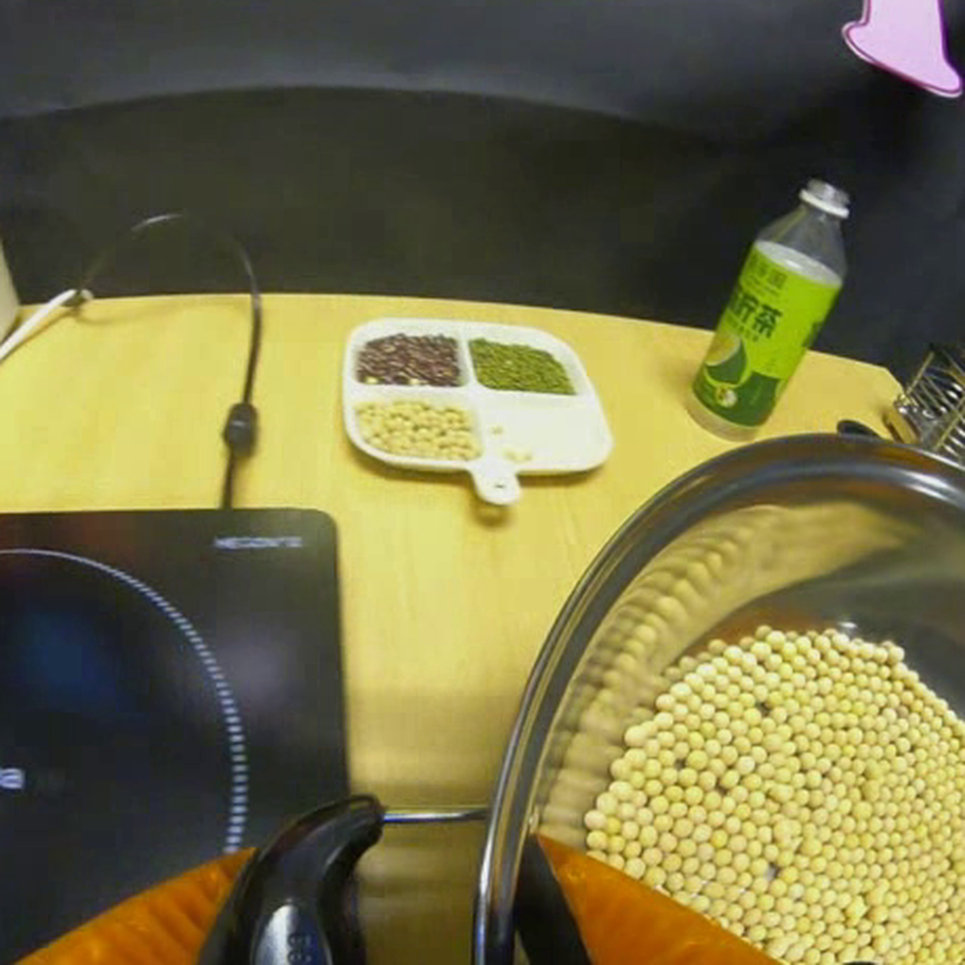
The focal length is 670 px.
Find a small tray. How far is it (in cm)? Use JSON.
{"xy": [545, 432], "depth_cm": 36.7}
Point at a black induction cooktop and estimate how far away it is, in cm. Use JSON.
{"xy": [40, 684], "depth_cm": 20.2}
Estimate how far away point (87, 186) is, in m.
0.423
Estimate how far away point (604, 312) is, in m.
0.600
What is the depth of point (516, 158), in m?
0.463
